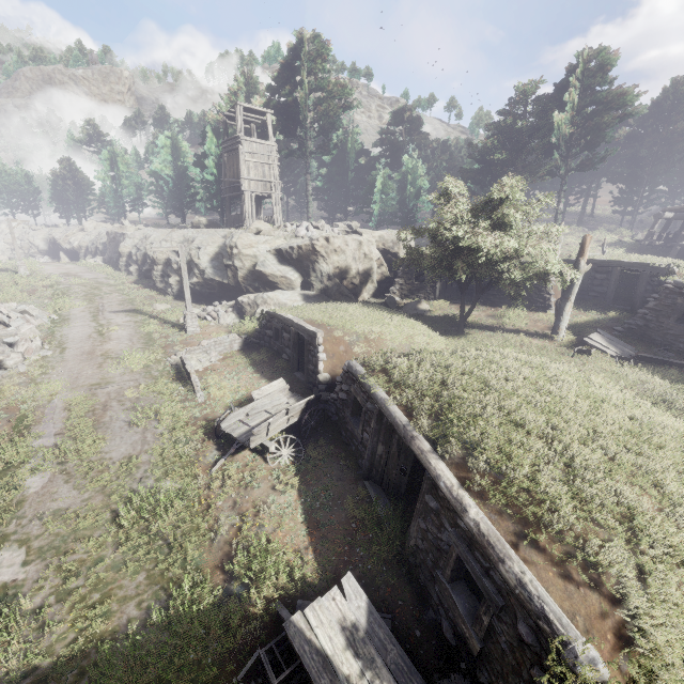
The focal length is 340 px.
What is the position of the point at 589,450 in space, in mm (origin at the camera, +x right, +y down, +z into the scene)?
(4708, 2064, 6508)

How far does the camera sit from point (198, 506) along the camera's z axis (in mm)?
9031

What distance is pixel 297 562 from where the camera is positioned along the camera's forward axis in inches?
308

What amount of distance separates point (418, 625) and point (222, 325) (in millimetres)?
17792

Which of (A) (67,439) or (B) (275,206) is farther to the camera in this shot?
(B) (275,206)

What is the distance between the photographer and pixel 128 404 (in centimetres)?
1266

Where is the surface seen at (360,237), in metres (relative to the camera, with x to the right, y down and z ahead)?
(1.19, -6.64, 21.78)

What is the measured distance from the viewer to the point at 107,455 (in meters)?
10.3

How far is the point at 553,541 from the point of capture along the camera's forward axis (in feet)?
17.2

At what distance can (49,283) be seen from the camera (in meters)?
27.2

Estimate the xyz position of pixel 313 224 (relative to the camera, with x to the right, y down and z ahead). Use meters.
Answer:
(-2.01, -8.30, 24.27)

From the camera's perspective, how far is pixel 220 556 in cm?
786

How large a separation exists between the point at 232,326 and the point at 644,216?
79.0 metres

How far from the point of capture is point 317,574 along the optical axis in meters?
7.62

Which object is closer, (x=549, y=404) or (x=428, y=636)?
(x=428, y=636)

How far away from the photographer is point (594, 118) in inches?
989

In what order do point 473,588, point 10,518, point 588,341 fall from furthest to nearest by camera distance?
point 588,341
point 10,518
point 473,588

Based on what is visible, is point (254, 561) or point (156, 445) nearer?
point (254, 561)

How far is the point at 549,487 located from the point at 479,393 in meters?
2.82

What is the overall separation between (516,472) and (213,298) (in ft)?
73.2

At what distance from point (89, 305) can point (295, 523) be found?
860 inches

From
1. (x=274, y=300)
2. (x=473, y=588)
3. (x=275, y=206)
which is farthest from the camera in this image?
(x=275, y=206)

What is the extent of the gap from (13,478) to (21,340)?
9.04 metres
